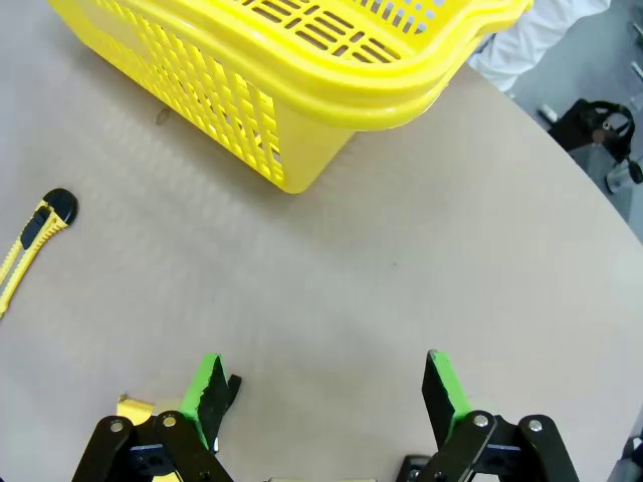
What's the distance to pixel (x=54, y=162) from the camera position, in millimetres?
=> 243 millimetres
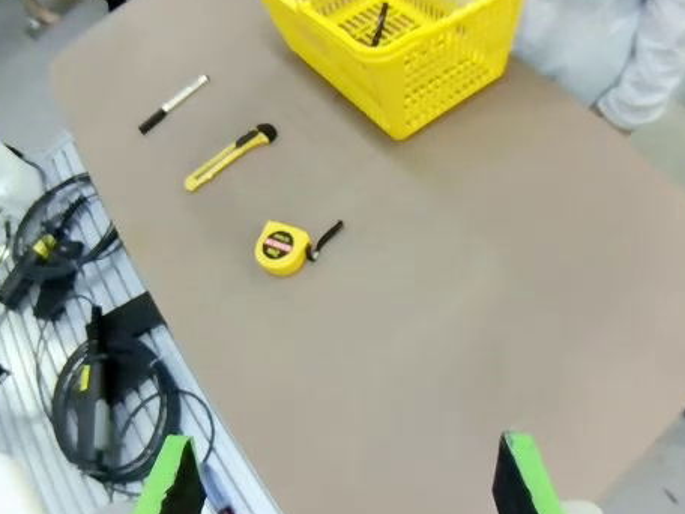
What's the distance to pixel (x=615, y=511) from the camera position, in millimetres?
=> 1182 millimetres
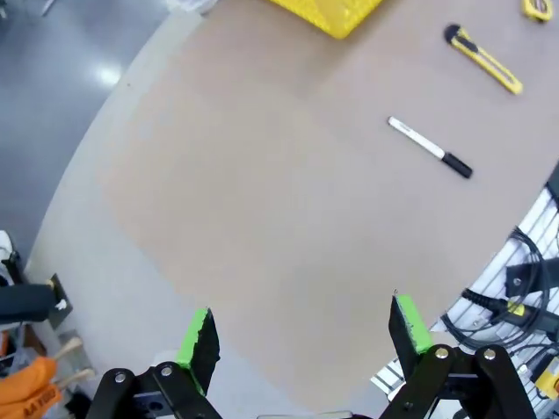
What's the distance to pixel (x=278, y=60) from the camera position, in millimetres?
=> 447 millimetres
